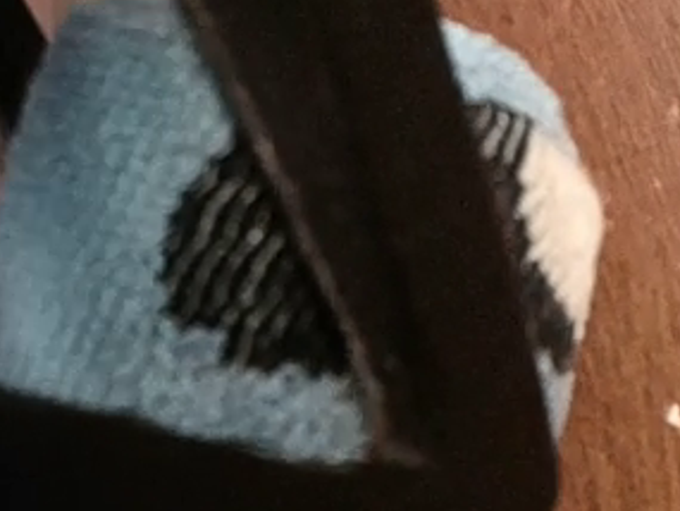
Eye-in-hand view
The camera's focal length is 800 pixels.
Estimate depth: the spot at x=320, y=101. Answer in mm. A rough figure will do.

Approximately 41 mm

How far is the spot at x=607, y=175 beyond the spot at x=423, y=299 as seen from the camera in mm? A rough figure will do.

Approximately 49 mm

How far away from the viewer does the spot at x=378, y=239 sit in mm? A rough figure will do.

Approximately 44 mm

For this image, determine the depth of the spot at x=674, y=325. Answer in mm. A rough figure will do.

Approximately 88 mm

